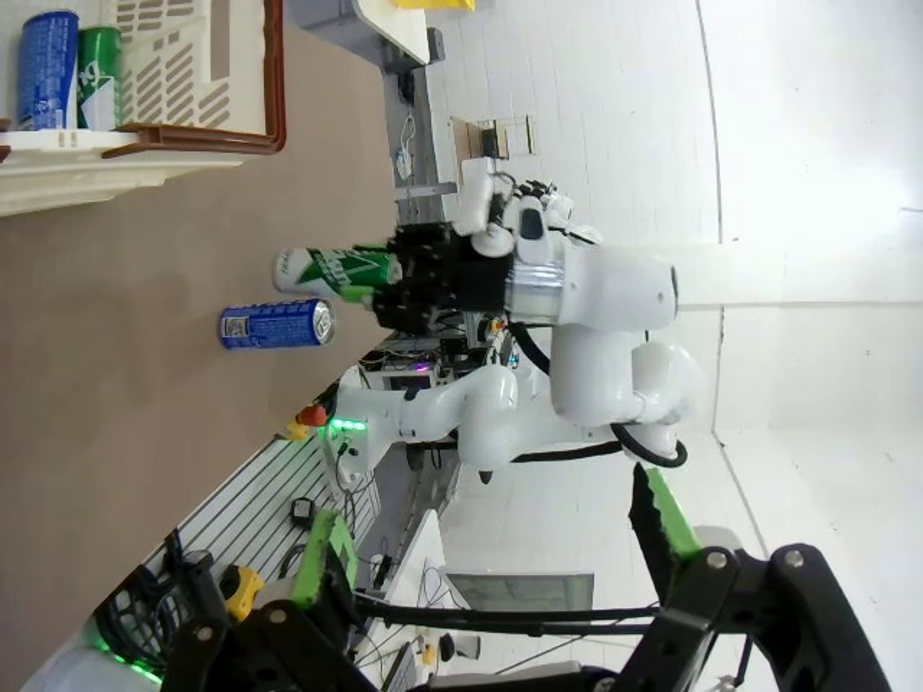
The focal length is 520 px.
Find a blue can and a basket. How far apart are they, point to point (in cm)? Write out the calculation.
Blue can: pixel (299, 323), depth: about 54.1 cm
Basket: pixel (204, 75), depth: about 33.1 cm
Gap across the image: about 18.5 cm
Depth gap = 54.1 - 33.1 = 21.0 cm
Straight-line distance = sqrt(gap across the image^2 + depth gap^2) = sqrt(18.5^2 + 21.0^2) = 28.0 cm
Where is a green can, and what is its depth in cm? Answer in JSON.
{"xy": [101, 42], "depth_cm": 29.4}
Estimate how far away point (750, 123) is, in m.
3.471
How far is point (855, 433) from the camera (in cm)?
373.6
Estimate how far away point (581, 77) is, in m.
3.774
